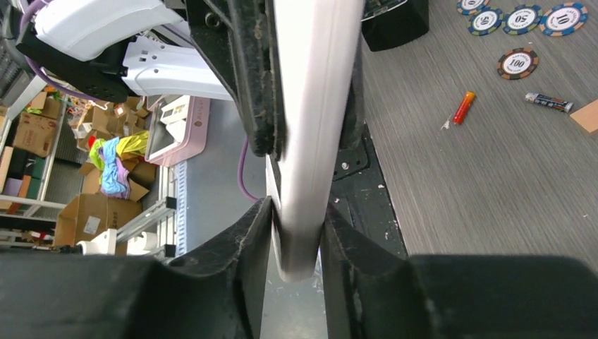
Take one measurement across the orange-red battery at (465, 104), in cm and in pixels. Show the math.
True size ≈ 4.3 cm
Endpoints: (456, 124), (471, 92)
Apparent size = √((471 − 456)² + (124 − 92)²) = 35 px
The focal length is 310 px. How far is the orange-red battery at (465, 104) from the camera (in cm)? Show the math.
Depth = focal length × true size ÷ apparent size = 310 × 4.3 ÷ 35 = 38.1 cm
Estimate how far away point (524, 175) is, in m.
0.32
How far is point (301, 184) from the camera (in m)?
0.10
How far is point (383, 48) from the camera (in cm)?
47.9
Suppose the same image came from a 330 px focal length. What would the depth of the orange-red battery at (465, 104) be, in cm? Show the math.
Depth = focal length × true size ÷ apparent size = 330 × 4.3 ÷ 35 = 40.5 cm
